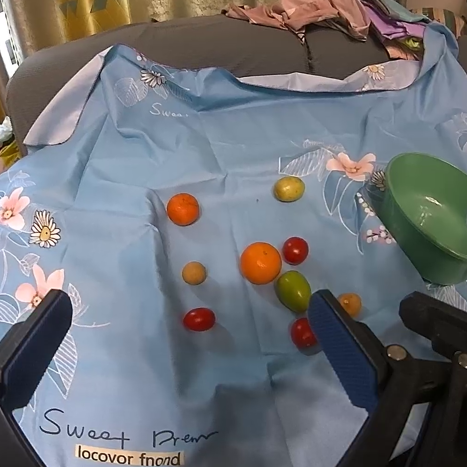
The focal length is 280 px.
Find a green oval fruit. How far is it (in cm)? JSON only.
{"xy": [291, 288], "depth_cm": 26.9}
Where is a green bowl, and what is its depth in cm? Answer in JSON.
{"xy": [430, 198], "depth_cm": 34.1}
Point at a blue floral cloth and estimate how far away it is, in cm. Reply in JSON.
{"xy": [147, 413], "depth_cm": 20.9}
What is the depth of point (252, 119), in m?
0.58
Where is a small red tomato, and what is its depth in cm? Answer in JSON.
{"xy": [201, 319], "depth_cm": 26.5}
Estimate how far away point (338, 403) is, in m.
0.18
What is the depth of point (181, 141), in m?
0.47
